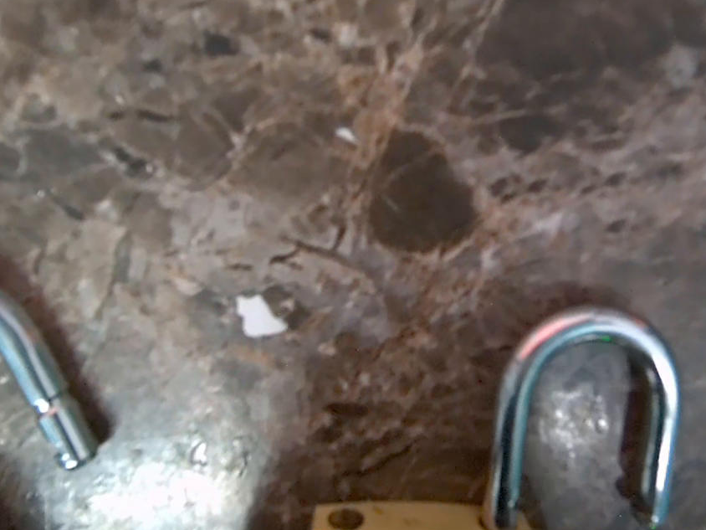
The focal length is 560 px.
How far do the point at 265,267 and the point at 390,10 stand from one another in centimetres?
3.9

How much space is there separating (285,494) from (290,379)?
19mm

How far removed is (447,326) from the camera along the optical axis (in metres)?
0.087

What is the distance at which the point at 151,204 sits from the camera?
86mm

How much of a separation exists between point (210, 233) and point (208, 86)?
0.020m

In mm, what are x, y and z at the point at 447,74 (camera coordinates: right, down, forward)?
(14, -25, 80)

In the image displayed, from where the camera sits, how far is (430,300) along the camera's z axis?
8.6cm

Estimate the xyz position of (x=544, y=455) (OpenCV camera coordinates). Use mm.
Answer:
(31, 29, 89)

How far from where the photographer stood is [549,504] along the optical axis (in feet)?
0.299

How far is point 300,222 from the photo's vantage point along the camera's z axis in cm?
8.5

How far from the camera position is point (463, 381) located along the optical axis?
8.8 centimetres

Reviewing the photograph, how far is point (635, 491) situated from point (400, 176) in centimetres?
6.1

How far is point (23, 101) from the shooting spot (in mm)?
85

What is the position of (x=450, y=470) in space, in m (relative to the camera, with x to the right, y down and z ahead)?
(0.016, 0.032, 0.091)

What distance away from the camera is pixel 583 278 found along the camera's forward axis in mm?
84

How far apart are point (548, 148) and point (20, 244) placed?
0.081 meters

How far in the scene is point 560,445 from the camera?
8.9 cm

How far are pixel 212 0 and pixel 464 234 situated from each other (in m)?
0.048
